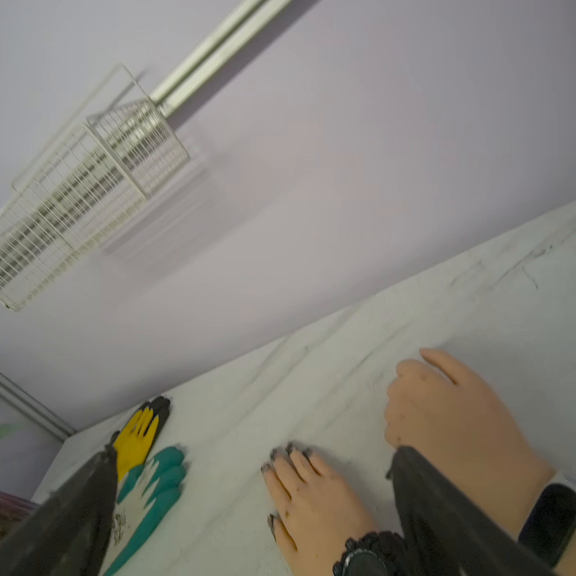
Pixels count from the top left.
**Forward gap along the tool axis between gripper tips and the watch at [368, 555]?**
2.4 inches

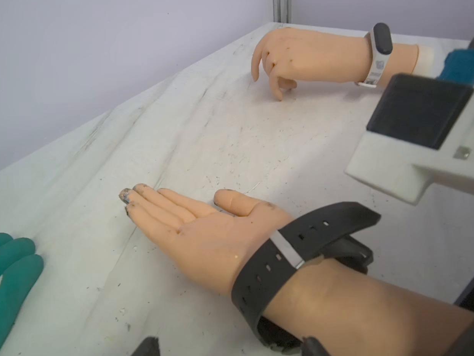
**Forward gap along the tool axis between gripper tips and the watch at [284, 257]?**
1.5 inches

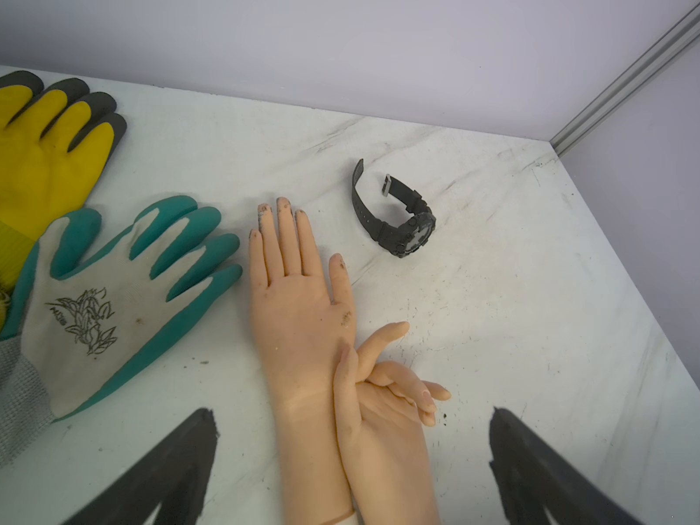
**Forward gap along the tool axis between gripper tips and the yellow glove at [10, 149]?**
6.8 inches

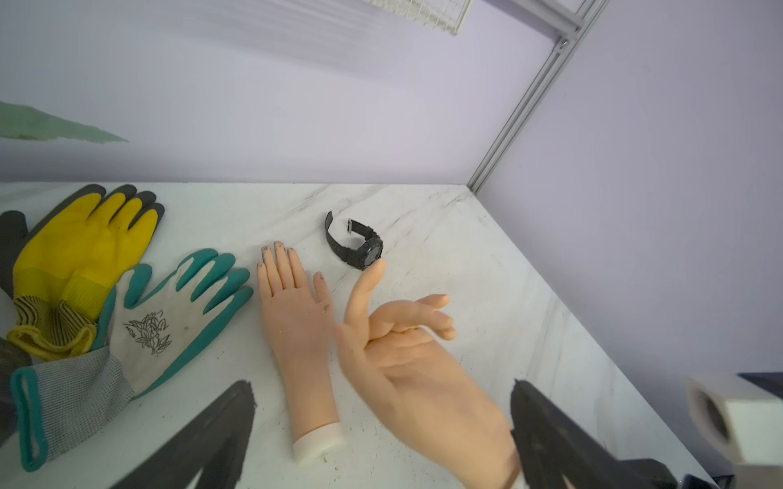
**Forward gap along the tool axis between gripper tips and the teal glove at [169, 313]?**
6.7 inches

